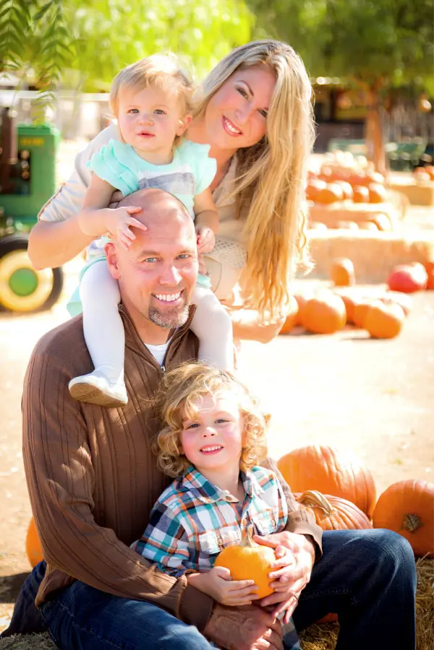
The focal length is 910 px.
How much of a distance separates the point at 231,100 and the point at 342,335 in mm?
5788

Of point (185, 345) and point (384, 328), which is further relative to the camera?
point (384, 328)

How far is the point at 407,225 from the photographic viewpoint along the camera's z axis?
17297mm

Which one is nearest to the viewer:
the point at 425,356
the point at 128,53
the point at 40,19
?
the point at 40,19

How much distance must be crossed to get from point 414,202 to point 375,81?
6.42 m

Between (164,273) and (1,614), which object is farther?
(1,614)

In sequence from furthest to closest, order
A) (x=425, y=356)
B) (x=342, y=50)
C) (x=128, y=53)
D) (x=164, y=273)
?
(x=342, y=50) → (x=128, y=53) → (x=425, y=356) → (x=164, y=273)

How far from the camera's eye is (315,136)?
3.70 metres

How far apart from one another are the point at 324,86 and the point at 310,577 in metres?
39.4

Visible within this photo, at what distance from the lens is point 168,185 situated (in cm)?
320

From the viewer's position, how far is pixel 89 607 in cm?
261

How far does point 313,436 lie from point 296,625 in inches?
124

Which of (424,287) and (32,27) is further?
(424,287)

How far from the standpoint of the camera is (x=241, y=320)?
4234 mm

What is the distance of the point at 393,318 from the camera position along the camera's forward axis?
8844 millimetres

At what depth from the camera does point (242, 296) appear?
409cm

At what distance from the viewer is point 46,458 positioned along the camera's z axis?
2.65m

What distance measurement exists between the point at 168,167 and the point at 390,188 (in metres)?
18.6

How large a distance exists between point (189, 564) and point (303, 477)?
1.61m

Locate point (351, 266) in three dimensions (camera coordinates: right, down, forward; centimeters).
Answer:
(164, -72, 1117)

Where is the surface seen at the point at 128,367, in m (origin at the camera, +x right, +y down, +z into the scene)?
(-0.28, 0.13, 2.86)

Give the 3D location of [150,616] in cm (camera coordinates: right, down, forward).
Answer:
(-18, 80, 250)

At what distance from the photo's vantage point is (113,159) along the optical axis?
313 cm
